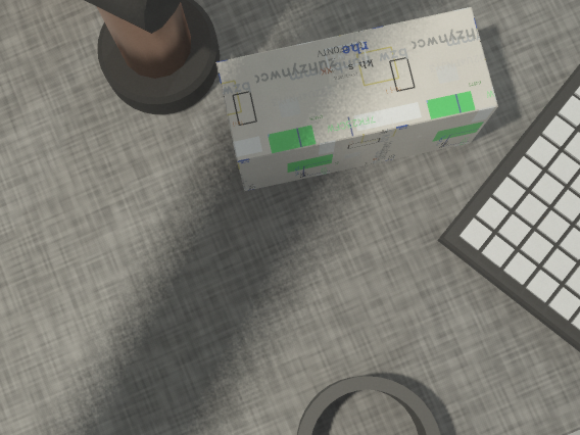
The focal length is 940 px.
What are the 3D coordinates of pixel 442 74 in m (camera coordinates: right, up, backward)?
(0.096, 0.091, -0.601)

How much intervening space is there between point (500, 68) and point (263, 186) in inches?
7.68

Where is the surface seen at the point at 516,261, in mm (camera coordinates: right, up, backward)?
(156, -31, -660)

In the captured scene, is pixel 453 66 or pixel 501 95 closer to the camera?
pixel 453 66

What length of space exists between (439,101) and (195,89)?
0.176 m

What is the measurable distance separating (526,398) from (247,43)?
32.4 centimetres

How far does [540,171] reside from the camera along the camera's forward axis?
0.671m

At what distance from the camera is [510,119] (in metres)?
0.695

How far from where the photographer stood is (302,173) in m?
0.667

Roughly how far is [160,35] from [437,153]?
0.734ft

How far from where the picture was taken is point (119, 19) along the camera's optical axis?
1.828 ft

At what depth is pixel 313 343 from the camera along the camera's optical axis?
0.668 meters

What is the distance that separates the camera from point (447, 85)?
60.0cm

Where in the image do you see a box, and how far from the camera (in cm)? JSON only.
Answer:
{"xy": [356, 98], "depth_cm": 59.9}

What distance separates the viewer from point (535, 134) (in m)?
0.678

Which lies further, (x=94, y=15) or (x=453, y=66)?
(x=94, y=15)

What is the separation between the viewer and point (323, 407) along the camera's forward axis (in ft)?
2.012
